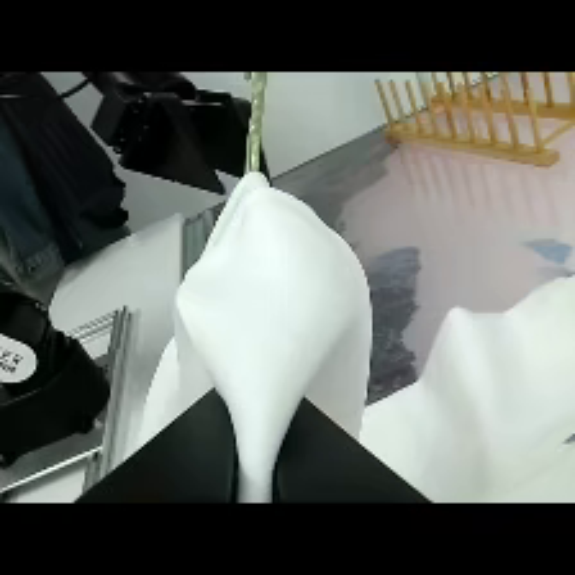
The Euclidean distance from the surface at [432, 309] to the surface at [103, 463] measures 427mm.
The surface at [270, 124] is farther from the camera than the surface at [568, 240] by 721mm.
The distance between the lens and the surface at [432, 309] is 706mm.
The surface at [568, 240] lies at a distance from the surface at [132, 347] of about 636mm.
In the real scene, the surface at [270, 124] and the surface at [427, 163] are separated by 478mm, point to point.
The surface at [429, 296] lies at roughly 728mm from the camera.
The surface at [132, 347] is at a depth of 951mm.
